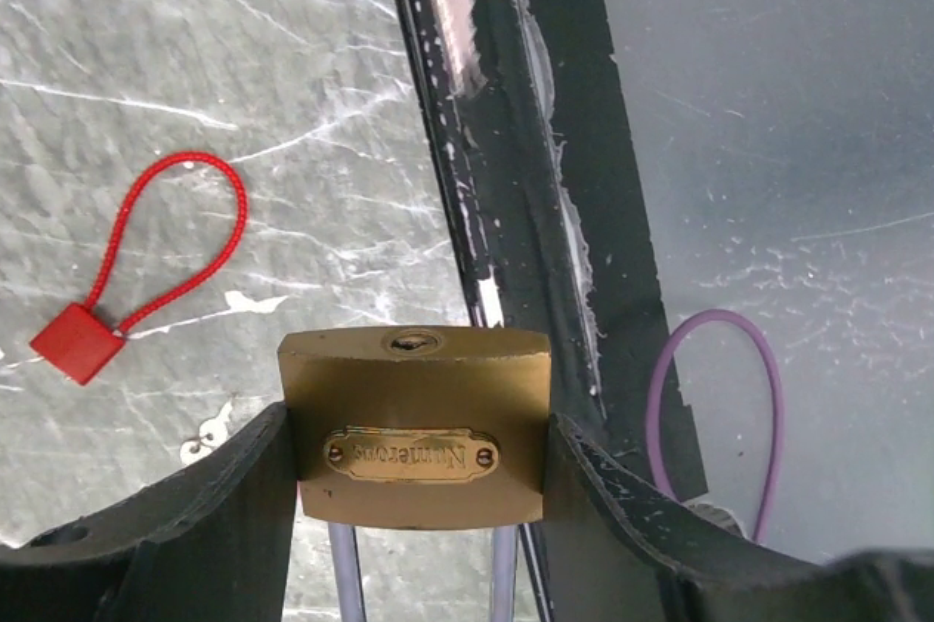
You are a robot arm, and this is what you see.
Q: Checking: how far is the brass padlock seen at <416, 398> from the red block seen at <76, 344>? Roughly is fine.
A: My estimate is 271 millimetres.
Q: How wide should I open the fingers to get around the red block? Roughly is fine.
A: I'd estimate 32 millimetres.
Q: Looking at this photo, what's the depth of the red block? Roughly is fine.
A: The depth is 326 millimetres.
